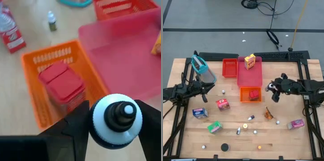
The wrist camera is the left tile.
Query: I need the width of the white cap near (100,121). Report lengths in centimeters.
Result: Just about 2.9 cm.
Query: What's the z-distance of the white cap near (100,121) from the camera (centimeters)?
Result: About 7.8 cm from the camera.
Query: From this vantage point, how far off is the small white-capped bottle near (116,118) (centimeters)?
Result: Estimated at 7.0 cm.
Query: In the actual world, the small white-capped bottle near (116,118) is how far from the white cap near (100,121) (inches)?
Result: Roughly 0.4 in.
